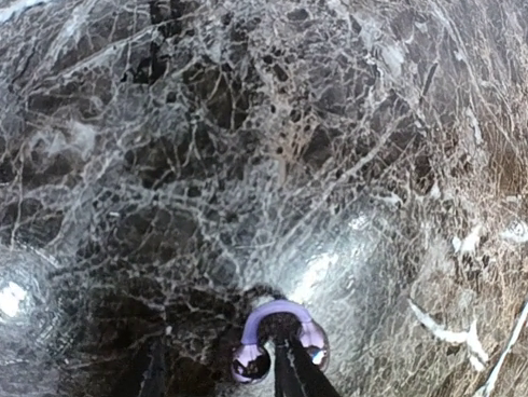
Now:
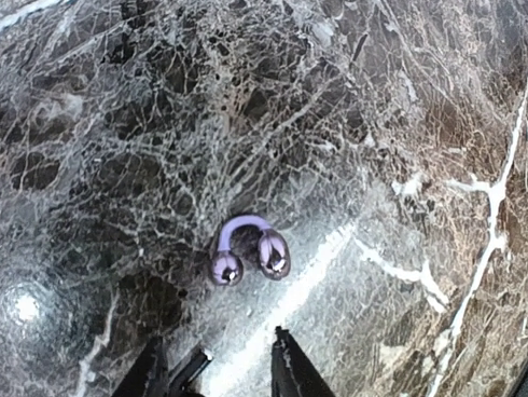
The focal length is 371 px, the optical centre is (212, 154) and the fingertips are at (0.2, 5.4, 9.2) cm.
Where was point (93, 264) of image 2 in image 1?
[107, 343]
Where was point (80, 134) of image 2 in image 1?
[91, 178]
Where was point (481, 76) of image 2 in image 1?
out of view
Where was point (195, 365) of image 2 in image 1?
out of view
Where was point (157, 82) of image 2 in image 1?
[196, 112]
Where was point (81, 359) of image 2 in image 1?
out of view
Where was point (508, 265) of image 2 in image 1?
out of view
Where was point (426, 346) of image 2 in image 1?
out of view
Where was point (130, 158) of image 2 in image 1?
[158, 212]
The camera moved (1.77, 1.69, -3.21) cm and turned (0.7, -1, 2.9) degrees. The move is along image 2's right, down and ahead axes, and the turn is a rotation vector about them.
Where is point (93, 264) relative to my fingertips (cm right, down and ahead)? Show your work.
In image 1: (107, 343)
Lens distortion: too large to triangulate
Depth ≈ 12.6 cm
Right of the camera ≈ -4.4 cm
Down from the camera ≈ 4.0 cm
Offset = (right, down, depth) - fingertips = (-4.4, 4.0, 12.6) - (0.2, 5.4, 9.2) = (-4.6, -1.4, 3.4) cm
Is that point where the fingertips would close? no
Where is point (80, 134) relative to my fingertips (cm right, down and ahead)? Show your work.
In image 1: (91, 178)
Lens distortion: small
Corrected for the turn = (91, 178) rotated by (-0.7, 1, -2.9) degrees = (99, 188)
Shift in y = 188 - 134 = 54 px
Pixels from centre = 188 - 154 = 34 px
Depth = (focal length × move down - pixels from centre × move ahead) / shift = (371 × 1.69 - 34 × (-3.21)) / 54 = (626.99 - (-109.14)) / 54 = 736.13 / 54 = 13.6 cm
Right of the camera ≈ -5.1 cm
Down from the camera ≈ -0.8 cm
Offset = (right, down, depth) - fingertips = (-5.1, -0.8, 13.6) - (0.2, 5.4, 9.2) = (-5.3, -6.2, 4.4) cm
Is that point where the fingertips would close? no
